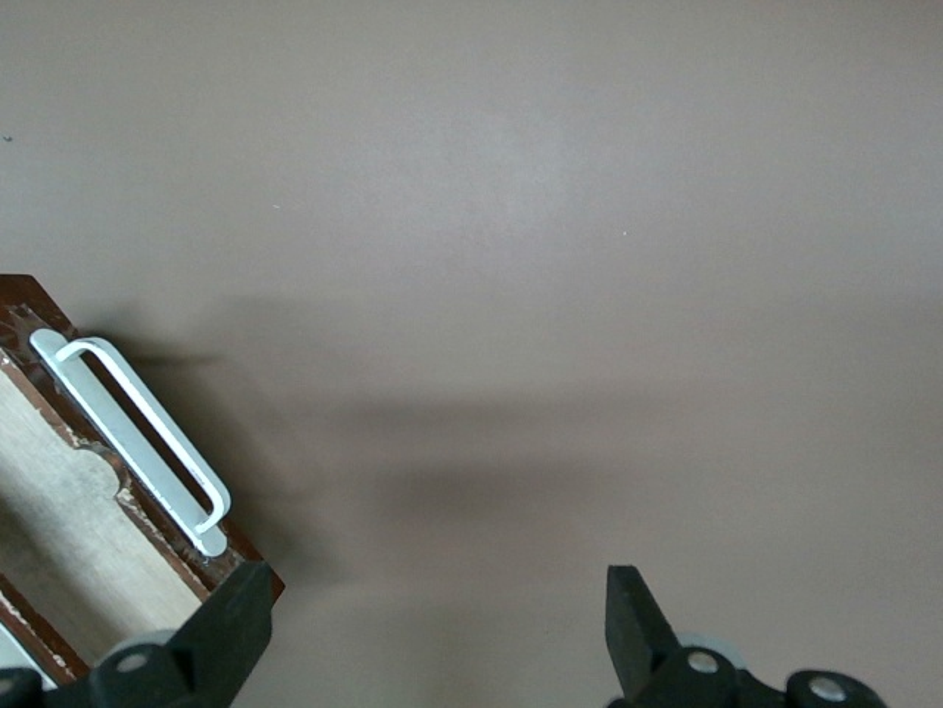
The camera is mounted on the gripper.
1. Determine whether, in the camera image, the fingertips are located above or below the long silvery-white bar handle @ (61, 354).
Below.
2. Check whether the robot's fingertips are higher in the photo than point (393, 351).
No.
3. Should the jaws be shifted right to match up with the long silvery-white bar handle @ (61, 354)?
No
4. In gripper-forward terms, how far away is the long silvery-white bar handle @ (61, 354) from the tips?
Roughly 24.7 centimetres.
